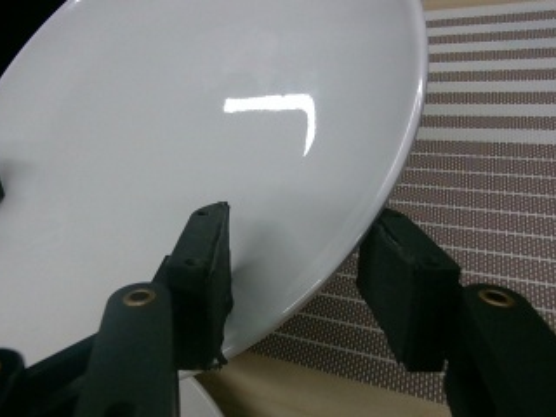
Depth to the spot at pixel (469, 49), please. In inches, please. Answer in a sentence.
The estimated depth of the spot at pixel (469, 49) from the camera is 11.1 in.

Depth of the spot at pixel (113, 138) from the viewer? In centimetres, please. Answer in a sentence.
The spot at pixel (113, 138) appears at a camera distance of 16.7 cm.

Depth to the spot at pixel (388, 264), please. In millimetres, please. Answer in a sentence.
The camera sees the spot at pixel (388, 264) at a depth of 81 mm.

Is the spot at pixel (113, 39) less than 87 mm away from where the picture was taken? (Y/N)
N

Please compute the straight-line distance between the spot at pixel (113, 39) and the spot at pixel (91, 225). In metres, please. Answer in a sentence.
From the spot at pixel (113, 39) to the spot at pixel (91, 225) it is 0.095 m.

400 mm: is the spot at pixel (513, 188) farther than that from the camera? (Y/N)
N

